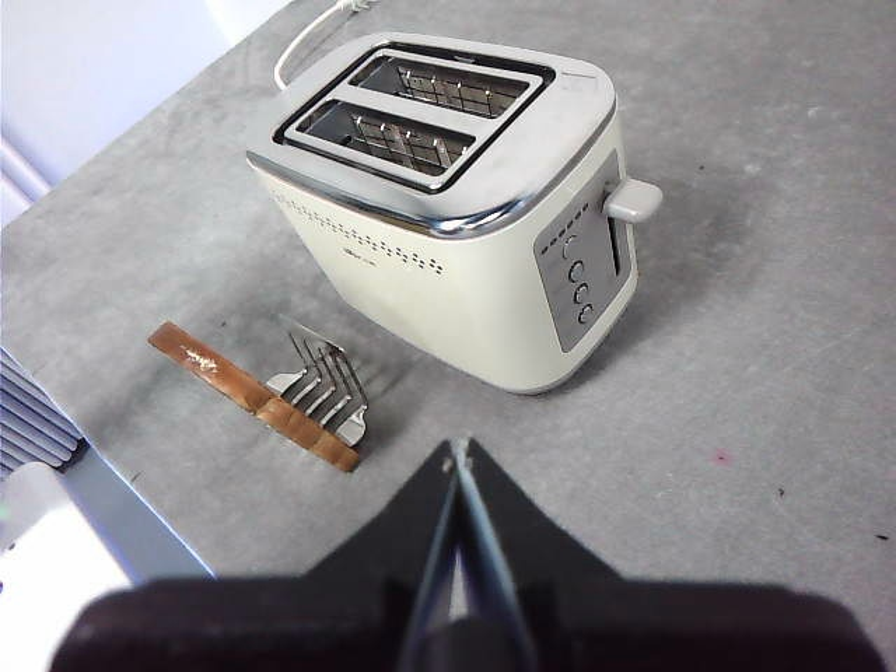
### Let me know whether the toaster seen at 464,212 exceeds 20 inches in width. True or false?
False.

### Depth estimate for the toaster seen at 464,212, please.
12.7 inches.

